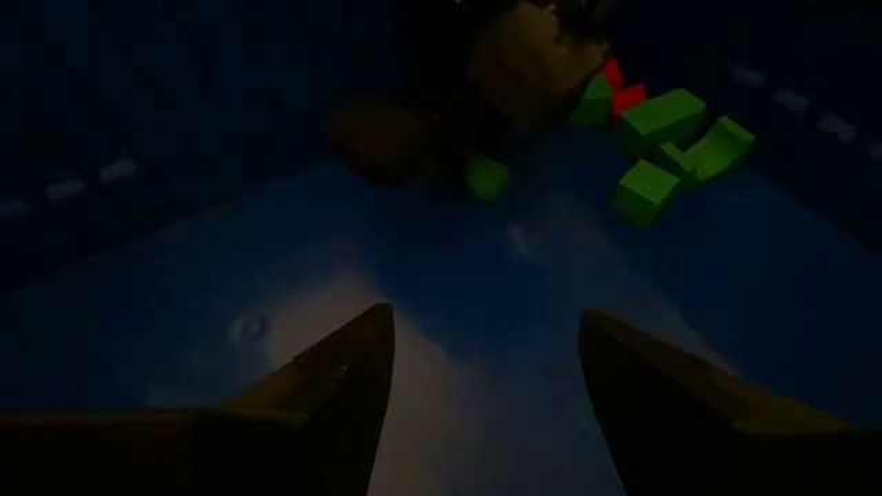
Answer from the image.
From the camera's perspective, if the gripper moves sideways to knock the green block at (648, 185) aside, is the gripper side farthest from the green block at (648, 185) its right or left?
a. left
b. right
a.
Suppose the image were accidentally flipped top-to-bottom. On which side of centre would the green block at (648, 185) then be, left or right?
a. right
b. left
a.
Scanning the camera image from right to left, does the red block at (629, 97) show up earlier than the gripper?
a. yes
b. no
a.
